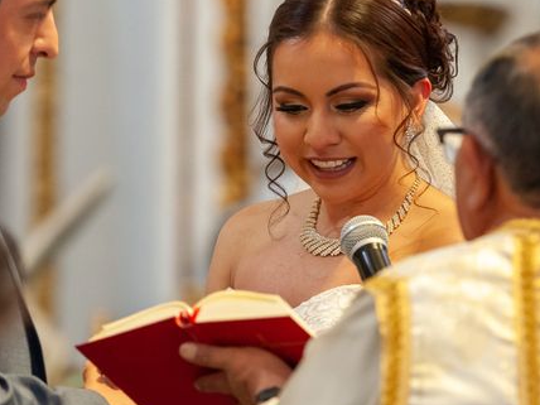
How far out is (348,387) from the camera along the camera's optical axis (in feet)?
13.8

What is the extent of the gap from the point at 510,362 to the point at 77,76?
44.4 feet

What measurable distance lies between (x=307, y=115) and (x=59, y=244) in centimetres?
986

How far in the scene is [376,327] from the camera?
4.18 meters

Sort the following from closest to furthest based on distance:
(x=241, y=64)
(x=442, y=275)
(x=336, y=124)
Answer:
(x=442, y=275) < (x=336, y=124) < (x=241, y=64)

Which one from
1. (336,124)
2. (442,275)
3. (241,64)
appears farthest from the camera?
(241,64)

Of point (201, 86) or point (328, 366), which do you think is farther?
point (201, 86)

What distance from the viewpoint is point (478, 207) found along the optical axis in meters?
4.39

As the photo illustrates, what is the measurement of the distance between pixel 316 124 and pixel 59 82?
1180 cm

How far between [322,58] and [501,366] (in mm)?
1668

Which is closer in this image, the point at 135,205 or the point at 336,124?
the point at 336,124

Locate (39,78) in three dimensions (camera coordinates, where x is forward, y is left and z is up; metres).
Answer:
(17.18, 1.46, 0.79)

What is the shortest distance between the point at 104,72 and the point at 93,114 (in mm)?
286

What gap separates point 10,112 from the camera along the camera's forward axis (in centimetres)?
1755

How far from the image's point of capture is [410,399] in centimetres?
416

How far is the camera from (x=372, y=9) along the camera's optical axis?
5880 millimetres

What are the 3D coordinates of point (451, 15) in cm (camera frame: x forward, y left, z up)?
(1647, -110, 114)

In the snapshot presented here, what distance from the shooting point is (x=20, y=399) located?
192 inches

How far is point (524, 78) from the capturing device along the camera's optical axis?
4.28 meters

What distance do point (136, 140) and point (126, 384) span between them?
12.2 m

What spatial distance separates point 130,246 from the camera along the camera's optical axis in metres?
17.1

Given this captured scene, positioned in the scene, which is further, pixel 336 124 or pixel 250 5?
pixel 250 5

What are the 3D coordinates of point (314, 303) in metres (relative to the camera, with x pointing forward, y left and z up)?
(5.65, -0.09, -0.21)
